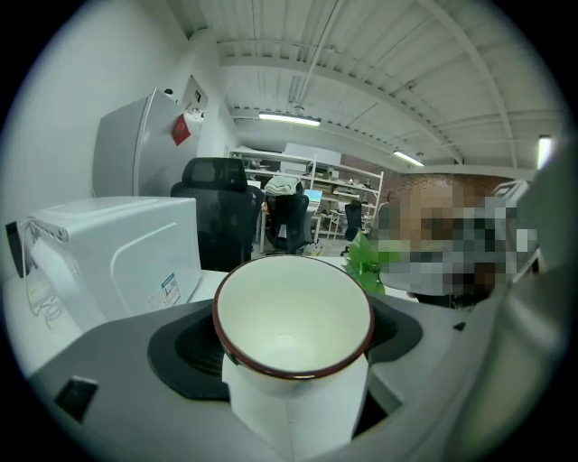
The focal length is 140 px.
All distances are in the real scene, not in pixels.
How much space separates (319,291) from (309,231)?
1.619 meters

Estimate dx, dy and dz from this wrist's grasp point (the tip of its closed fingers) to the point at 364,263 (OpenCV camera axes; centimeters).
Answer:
(16.2, 3.1, 17.4)

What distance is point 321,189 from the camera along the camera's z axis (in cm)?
306.9

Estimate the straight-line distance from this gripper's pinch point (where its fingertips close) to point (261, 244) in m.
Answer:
2.099

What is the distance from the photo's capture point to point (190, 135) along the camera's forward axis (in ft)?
2.162

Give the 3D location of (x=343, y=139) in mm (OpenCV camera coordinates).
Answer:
(1475, -2440, 3254)

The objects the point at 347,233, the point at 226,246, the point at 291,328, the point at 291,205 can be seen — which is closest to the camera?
the point at 291,328

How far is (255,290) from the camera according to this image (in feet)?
0.238

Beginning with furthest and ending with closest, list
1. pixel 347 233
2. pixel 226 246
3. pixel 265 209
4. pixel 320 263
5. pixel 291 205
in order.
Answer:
pixel 347 233
pixel 265 209
pixel 291 205
pixel 226 246
pixel 320 263

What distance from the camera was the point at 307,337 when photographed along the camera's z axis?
6.6 cm

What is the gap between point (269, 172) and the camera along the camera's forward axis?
9.212ft

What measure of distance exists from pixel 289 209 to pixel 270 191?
0.321 meters

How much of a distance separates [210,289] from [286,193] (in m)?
1.042

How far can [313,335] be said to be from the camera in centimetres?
6.6

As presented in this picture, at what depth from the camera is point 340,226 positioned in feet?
10.906

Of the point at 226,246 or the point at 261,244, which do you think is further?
the point at 261,244

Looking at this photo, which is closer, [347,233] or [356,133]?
[347,233]

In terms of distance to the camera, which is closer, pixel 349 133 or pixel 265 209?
pixel 265 209

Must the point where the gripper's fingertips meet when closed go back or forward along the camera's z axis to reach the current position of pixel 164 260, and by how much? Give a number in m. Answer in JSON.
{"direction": "forward", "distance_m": 0.083}

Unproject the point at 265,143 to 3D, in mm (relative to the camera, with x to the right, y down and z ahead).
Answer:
(-761, -2511, 3691)

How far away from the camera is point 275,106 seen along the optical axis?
2.320 m

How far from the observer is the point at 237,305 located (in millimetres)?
66

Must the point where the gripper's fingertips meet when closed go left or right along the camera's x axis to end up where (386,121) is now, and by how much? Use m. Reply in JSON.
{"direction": "right", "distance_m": 2.000}

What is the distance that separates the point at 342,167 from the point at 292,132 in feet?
5.259

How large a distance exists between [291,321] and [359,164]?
5.582 m

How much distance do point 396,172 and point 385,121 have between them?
117.38 inches

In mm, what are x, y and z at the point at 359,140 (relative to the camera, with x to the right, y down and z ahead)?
(1793, -2249, 2943)
